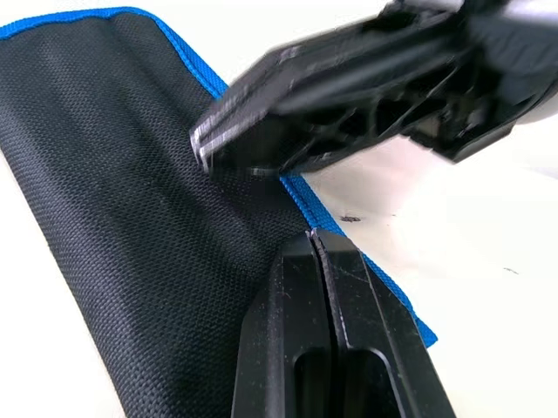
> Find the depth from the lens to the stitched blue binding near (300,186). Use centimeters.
about 11.5 cm
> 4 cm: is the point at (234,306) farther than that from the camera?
yes
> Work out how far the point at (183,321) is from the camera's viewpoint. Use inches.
about 3.1 in
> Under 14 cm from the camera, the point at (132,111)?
yes
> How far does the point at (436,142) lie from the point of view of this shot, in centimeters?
about 12.1 cm
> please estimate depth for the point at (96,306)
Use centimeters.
about 8.2 cm
